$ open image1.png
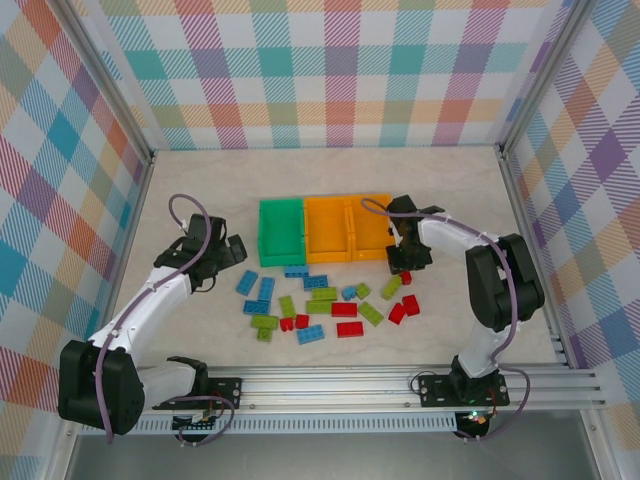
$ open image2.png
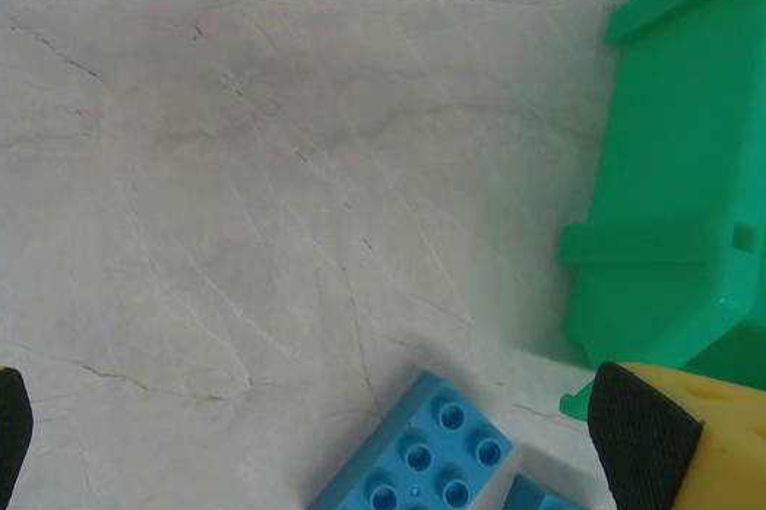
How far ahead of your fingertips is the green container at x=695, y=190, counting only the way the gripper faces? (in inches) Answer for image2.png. 2.9 inches
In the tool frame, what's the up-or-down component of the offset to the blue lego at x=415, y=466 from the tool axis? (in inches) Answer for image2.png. down by 3.4 inches
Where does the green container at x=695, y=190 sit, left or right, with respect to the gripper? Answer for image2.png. right
